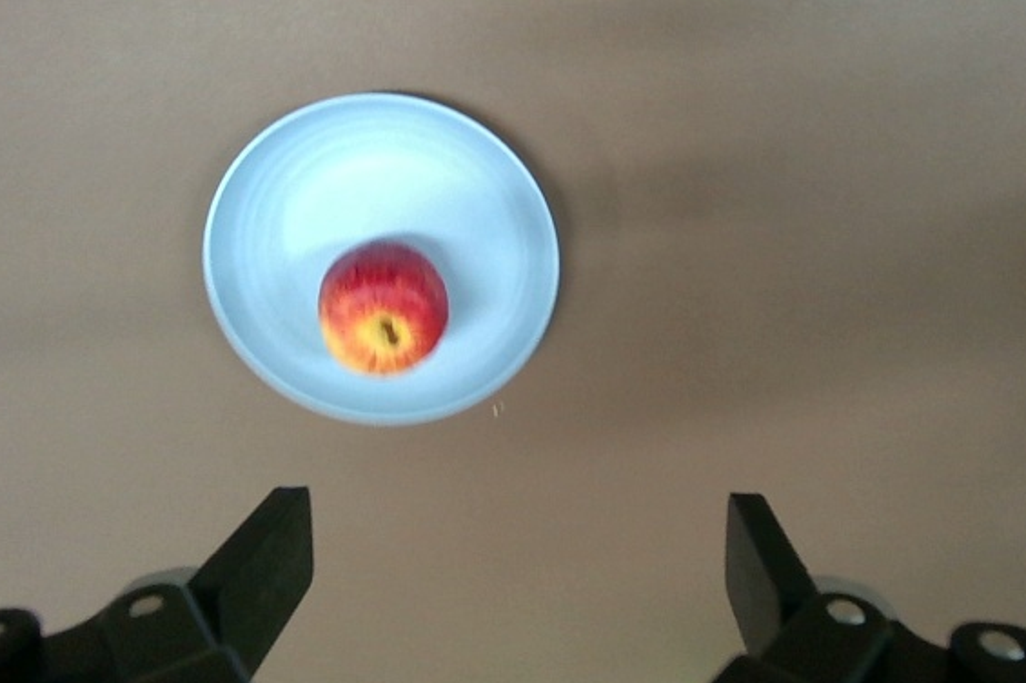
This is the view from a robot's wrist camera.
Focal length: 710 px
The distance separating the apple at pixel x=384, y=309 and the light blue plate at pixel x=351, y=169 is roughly 8.9 centimeters.
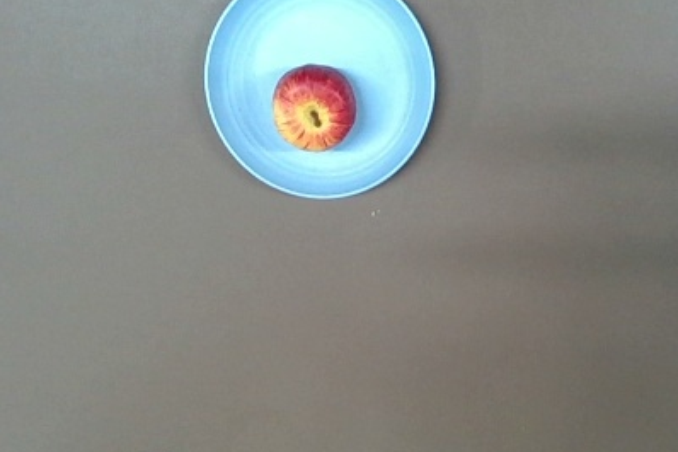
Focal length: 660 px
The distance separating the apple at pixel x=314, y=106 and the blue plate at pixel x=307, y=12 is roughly 9.6 centimeters.
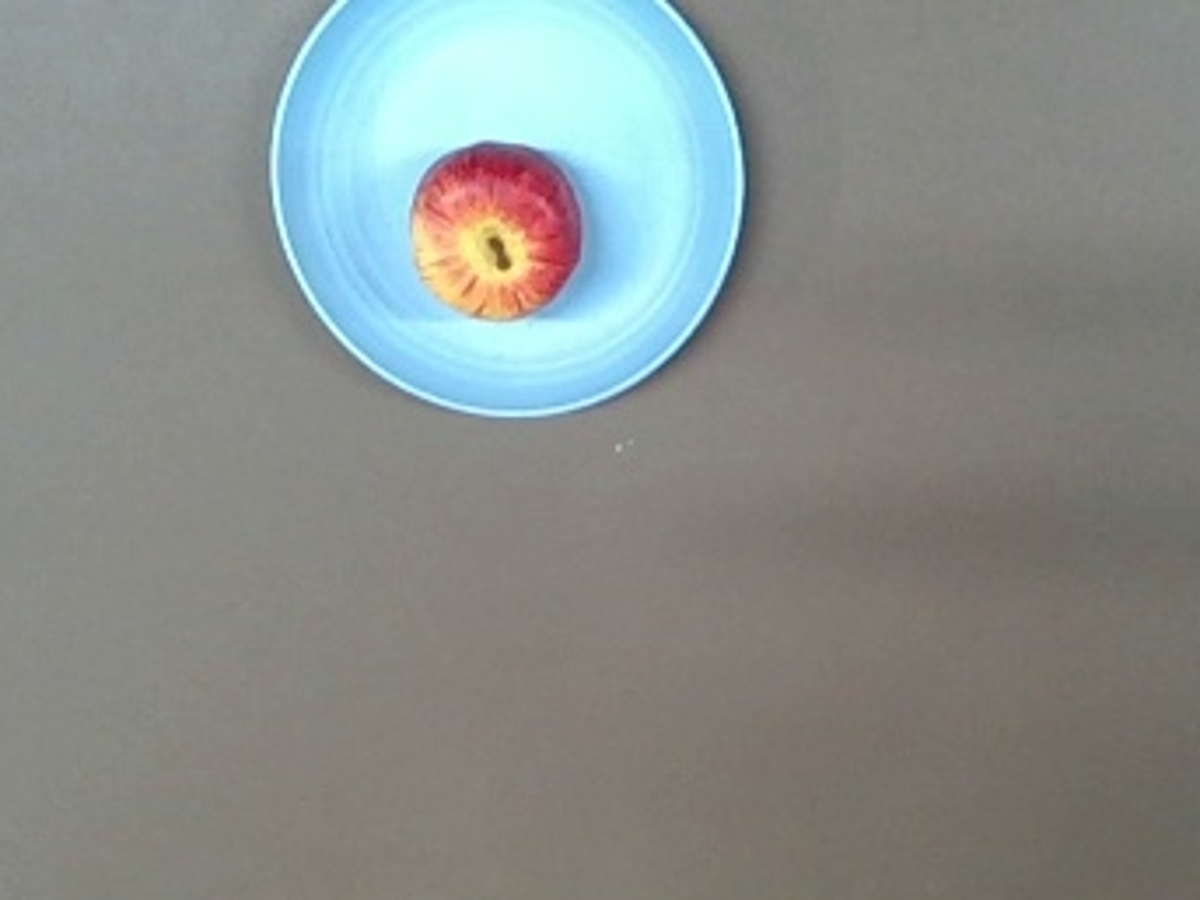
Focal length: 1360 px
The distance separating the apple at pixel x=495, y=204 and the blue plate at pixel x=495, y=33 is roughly 9.0 centimeters.
